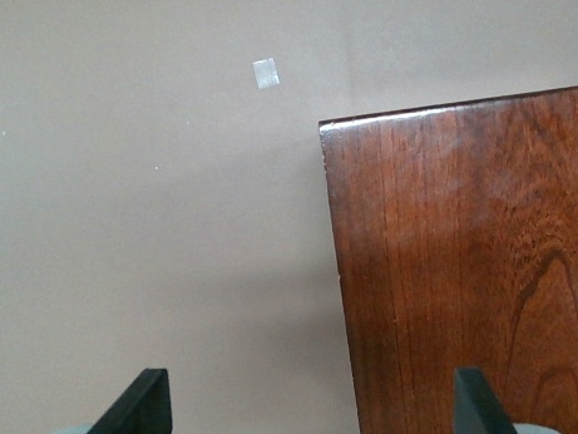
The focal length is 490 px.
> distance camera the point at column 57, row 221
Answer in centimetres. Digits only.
59.1
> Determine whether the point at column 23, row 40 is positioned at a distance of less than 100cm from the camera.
Yep
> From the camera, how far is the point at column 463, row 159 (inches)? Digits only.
13.2
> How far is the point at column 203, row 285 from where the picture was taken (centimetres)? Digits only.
58.3
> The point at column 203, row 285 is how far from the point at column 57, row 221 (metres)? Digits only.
0.189
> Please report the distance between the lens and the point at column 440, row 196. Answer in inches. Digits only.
13.4
